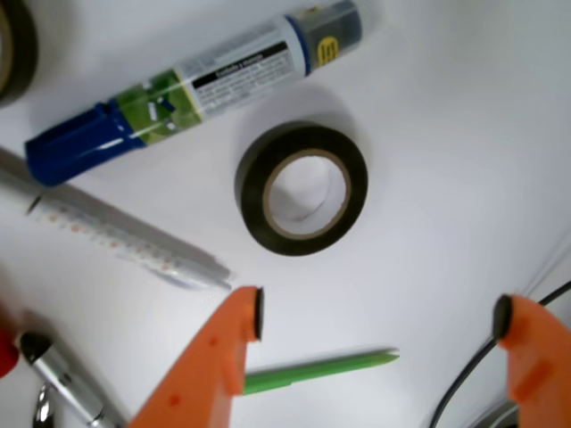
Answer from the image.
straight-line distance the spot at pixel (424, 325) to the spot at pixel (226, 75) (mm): 232
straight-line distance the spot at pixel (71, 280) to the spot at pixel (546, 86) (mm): 282
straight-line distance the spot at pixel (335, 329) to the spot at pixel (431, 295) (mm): 82
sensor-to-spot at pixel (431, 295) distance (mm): 233
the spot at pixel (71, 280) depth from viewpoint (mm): 133
